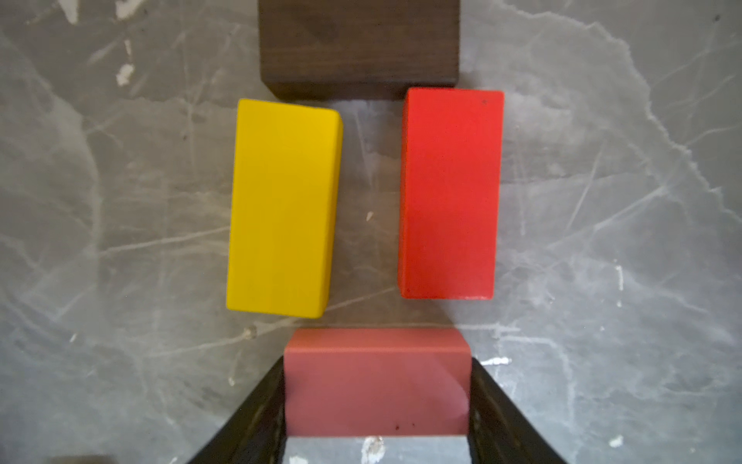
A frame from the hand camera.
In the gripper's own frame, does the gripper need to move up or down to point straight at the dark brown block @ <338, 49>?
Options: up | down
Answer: up
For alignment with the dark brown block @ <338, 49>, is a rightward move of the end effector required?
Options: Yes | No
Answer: No
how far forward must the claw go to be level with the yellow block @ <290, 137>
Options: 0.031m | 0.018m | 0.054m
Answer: 0.018m
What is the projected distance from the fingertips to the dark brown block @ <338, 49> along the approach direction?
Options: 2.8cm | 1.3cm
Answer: 2.8cm
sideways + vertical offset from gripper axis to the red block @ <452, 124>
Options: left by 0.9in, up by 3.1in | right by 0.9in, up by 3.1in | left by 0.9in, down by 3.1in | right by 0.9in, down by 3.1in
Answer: right by 0.9in, up by 3.1in
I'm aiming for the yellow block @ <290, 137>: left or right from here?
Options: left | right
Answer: left
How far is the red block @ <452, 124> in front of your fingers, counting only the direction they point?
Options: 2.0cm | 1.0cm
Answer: 2.0cm
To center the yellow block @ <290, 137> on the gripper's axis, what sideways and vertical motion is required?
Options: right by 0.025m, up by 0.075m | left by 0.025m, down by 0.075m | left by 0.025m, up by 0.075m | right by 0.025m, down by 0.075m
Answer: left by 0.025m, up by 0.075m
